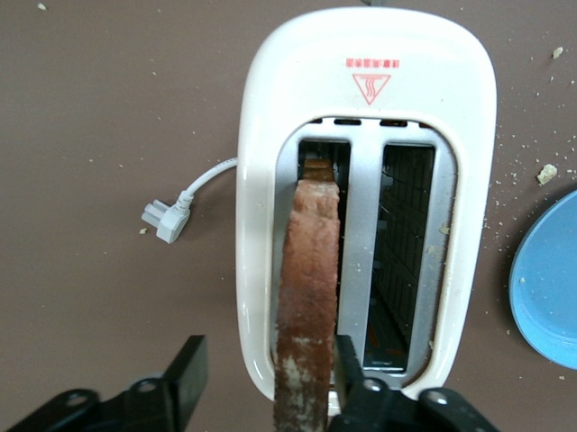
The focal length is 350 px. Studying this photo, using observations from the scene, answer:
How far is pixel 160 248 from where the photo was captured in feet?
1.144

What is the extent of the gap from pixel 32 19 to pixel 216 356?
36.2 cm

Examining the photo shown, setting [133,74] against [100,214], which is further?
[100,214]

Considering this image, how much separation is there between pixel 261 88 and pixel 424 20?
8.1 centimetres

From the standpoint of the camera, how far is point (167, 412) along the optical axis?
3.81 inches

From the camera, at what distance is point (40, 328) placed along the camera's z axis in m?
0.373

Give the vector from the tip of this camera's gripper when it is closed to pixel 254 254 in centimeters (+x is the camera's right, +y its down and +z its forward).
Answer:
(-0.8, -4.5, 1.6)

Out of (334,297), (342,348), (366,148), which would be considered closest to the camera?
(334,297)

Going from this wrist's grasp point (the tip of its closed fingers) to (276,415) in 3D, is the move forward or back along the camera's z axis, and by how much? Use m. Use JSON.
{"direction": "back", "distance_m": 0.046}

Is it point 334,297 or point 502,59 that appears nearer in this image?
point 334,297

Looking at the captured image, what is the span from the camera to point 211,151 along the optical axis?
0.325 m

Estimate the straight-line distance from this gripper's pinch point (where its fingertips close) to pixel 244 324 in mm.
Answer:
31

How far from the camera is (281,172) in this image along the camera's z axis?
6.76 inches

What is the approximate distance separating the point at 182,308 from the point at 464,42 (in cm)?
33.1

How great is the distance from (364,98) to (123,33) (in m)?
0.255

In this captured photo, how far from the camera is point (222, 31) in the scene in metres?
0.302

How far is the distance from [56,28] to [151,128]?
4.52 inches

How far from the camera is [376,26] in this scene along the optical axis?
6.12 inches

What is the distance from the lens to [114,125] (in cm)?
32.2

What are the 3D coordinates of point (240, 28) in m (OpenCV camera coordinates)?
(-0.044, -0.167, 0.301)

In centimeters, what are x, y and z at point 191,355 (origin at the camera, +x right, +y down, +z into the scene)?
(-4.0, 5.4, 13.8)

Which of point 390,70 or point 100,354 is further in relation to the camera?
point 100,354

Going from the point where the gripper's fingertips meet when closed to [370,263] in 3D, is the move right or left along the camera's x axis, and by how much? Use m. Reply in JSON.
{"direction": "right", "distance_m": 0.053}

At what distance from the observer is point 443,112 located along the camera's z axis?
0.533ft

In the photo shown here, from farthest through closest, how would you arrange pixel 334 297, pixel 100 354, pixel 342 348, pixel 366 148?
pixel 100 354 > pixel 366 148 > pixel 342 348 > pixel 334 297

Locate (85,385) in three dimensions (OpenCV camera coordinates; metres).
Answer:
(-0.232, 0.187, 0.390)

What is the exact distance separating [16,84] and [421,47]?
0.349m
